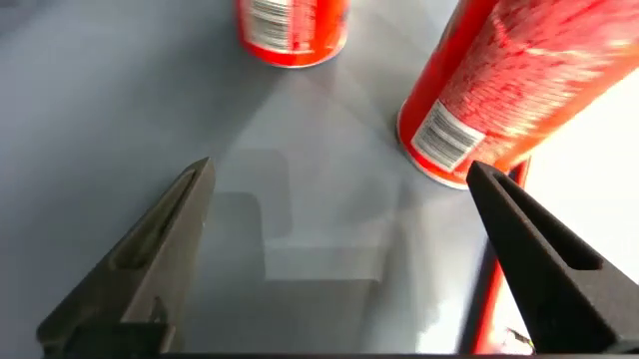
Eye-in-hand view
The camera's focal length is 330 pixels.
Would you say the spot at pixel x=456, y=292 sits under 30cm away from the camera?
yes
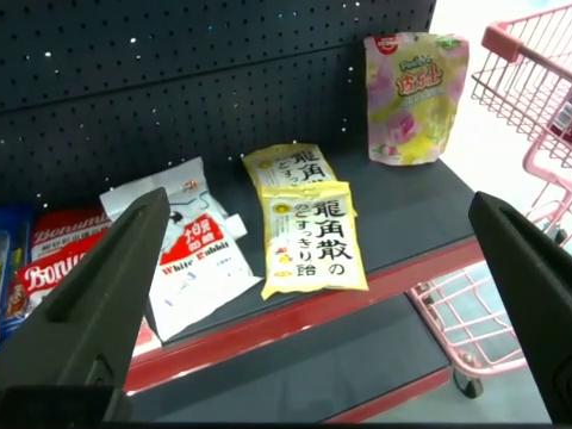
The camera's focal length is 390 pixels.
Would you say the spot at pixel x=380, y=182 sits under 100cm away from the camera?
yes
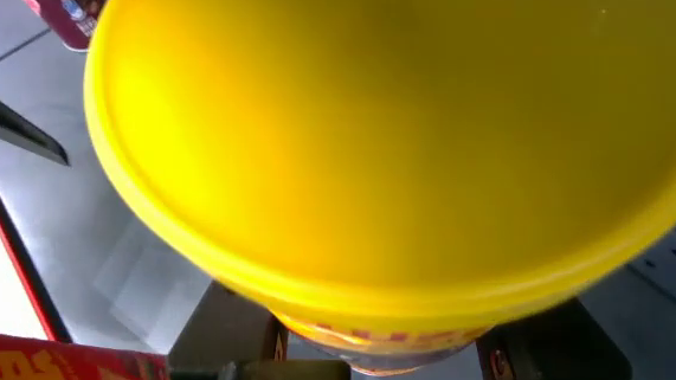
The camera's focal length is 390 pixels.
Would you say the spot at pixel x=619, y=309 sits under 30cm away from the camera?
yes
